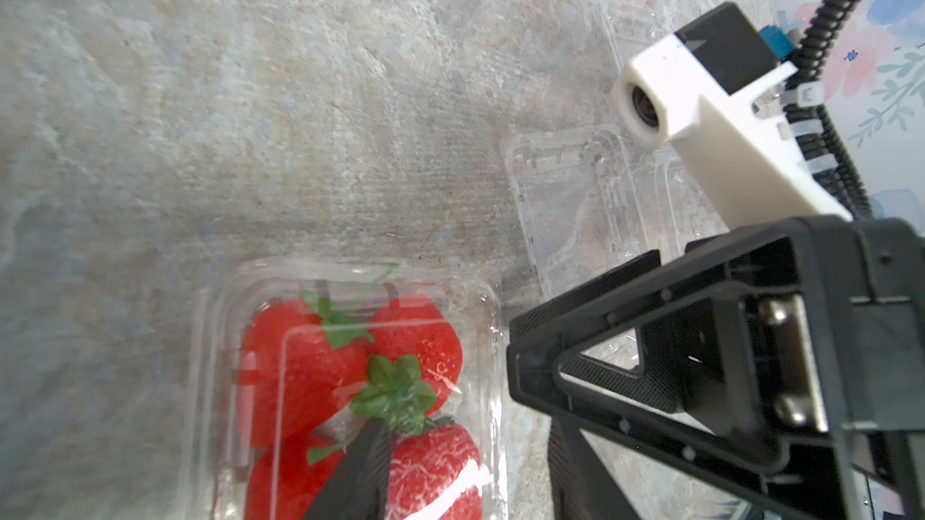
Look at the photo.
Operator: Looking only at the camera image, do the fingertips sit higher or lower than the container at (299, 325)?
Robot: The fingertips are lower in the camera image.
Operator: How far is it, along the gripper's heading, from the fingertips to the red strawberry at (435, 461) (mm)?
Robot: About 19 mm.
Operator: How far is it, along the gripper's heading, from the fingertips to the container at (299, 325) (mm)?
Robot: About 28 mm.
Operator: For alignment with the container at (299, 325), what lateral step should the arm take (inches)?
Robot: 2.0 in left, more or less.
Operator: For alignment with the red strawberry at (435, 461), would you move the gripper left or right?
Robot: Left, as far as I can tell.
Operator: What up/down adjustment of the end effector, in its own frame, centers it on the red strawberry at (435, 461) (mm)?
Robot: Go 42 mm down.
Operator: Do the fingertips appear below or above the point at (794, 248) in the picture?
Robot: In the picture, the fingertips are below the point at (794, 248).
